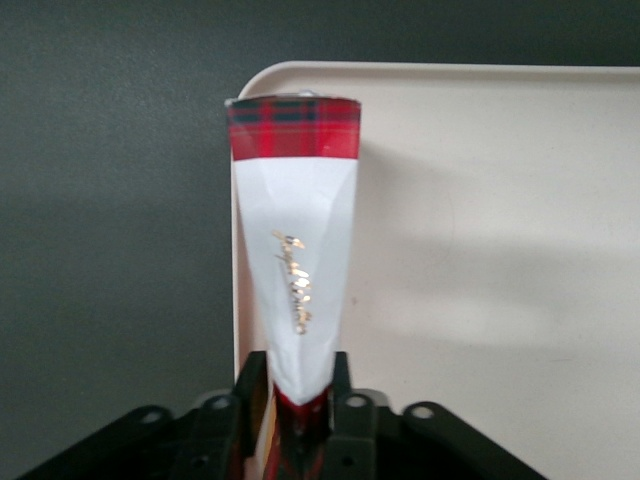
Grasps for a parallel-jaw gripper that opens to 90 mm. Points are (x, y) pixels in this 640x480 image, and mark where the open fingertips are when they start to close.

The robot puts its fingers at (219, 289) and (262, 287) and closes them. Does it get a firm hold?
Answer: Yes

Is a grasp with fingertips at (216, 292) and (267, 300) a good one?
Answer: Yes

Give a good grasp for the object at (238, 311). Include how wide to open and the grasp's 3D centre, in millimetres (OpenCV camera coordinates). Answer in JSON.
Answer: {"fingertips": [[219, 293], [263, 294]], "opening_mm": 26, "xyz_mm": [-47, 28, 225]}

